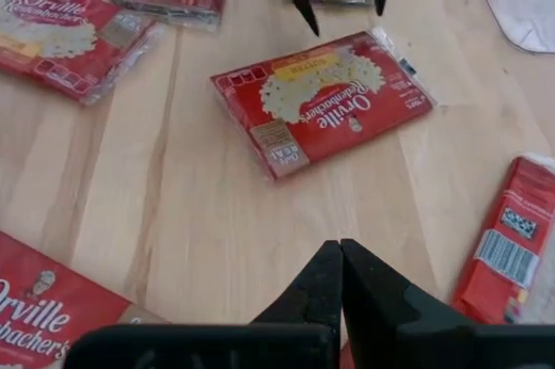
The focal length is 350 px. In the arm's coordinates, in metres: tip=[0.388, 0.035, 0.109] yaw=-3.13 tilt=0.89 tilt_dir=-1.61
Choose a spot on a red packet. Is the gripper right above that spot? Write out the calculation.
Red packet: at (318, 98)
Spot straight below the gripper: (309, 320)
Gap right in the picture ≈ 0.006 m
Gap up in the picture ≈ 0.166 m
Picture right, in the arm's axes = (cos(yaw), sin(yaw)) = (cos(-3.13), sin(-3.13)) = (-1.000, -0.012)
Picture up, in the arm's axes = (-sin(yaw), cos(yaw)) = (0.012, -1.000)
Move = gap right × picture right + gap up × picture up = 0.006 × (-1.000, -0.012) + 0.166 × (0.012, -1.000) = (-0.004, -0.166) m
New position = tip + move = (0.388, 0.035) + (-0.004, -0.166) = (0.384, -0.131) m
Length of the move = √((-0.004)² + (-0.166)²) = 0.166 m
Lined up (within 0.02 m)? 0.166 ≥ 0.02, so no
